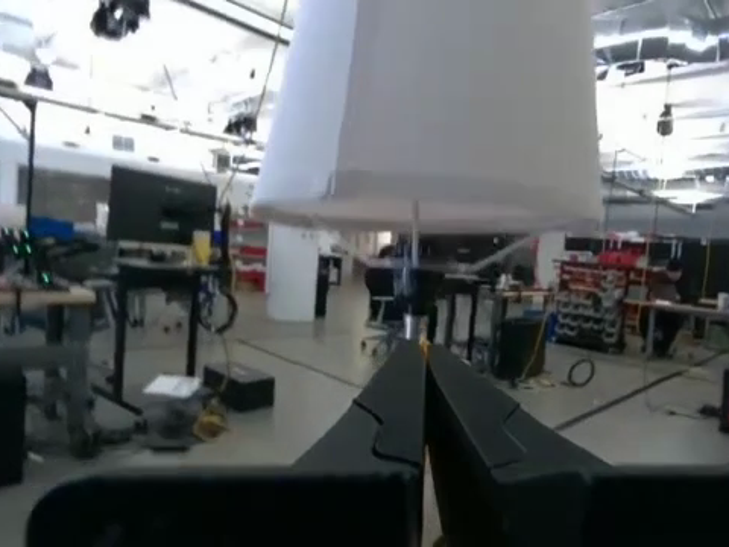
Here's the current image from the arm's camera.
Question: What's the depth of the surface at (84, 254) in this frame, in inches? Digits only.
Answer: 119.9

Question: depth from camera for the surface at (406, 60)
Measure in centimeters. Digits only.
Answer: 27.1

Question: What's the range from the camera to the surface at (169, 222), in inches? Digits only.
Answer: 115.2

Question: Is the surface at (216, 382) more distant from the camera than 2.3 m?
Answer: yes

